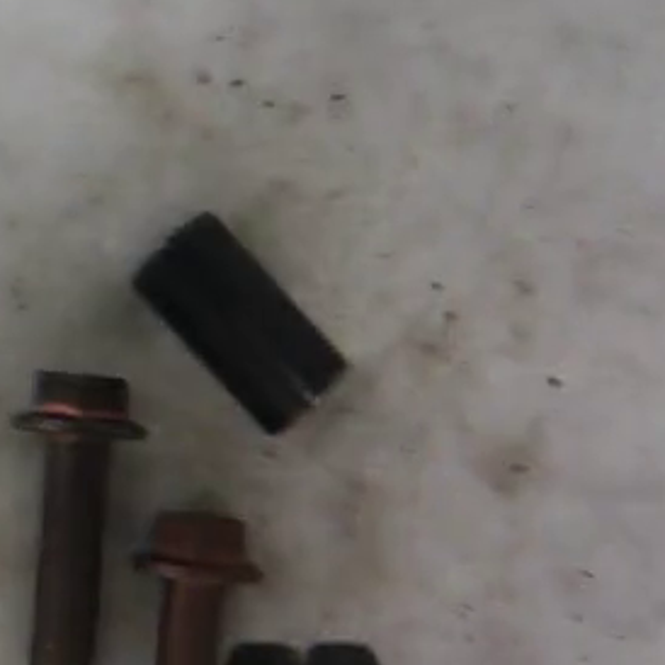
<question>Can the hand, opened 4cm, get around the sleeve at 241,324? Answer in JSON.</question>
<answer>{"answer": true}</answer>
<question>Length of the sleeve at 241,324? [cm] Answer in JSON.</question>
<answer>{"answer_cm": 3.5}</answer>
